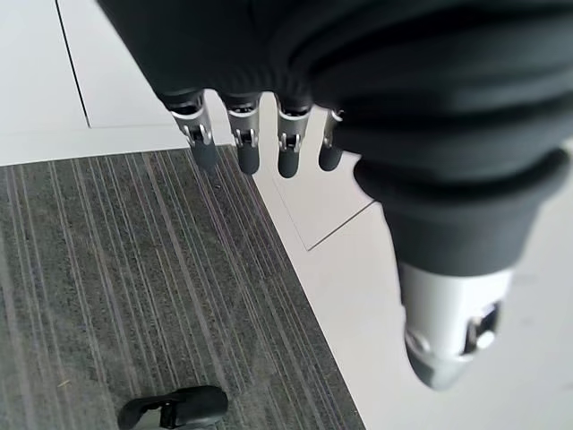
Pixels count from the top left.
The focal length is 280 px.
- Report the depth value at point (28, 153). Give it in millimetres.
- around 601 millimetres
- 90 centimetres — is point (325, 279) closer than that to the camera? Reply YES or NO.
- YES
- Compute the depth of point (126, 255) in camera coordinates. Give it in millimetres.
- around 585 millimetres
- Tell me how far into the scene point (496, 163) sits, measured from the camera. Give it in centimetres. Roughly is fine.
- around 5 centimetres
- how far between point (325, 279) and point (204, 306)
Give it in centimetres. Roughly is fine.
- around 27 centimetres
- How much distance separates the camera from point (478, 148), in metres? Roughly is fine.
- around 0.05 metres
